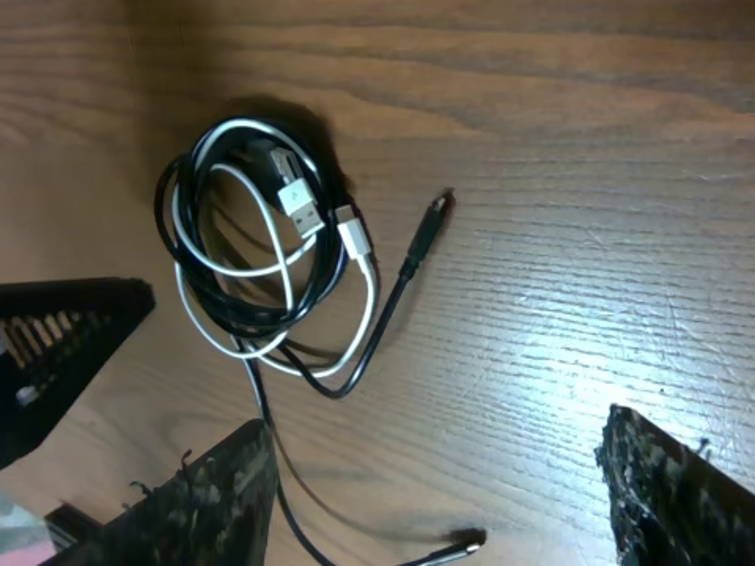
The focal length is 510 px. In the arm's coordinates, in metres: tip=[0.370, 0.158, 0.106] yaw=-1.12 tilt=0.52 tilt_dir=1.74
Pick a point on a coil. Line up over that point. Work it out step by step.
Coil: at (258, 252)
Where the gripper would land: (576, 297)
Offset right in the image: about -0.168 m
Offset up in the image: about -0.003 m
Image right, in the arm's axes = (cos(yaw), sin(yaw)) = (cos(-1.12), sin(-1.12)) = (0.436, -0.900)
Image up, in the arm's axes = (-sin(yaw), cos(yaw)) = (0.900, 0.436)
Move = offset right * image right + offset up * image up = -0.168 * (0.436, -0.900) + (-0.003) * (0.900, 0.436) = (-0.076, 0.150) m
Goal = tip + move = (0.370, 0.158) + (-0.076, 0.150) = (0.294, 0.308) m
Length of the move = sqrt((-0.076)^2 + 0.150^2) = 0.168 m
Lined up before the move (within 0.02 m)? 0.168 >= 0.02, so no
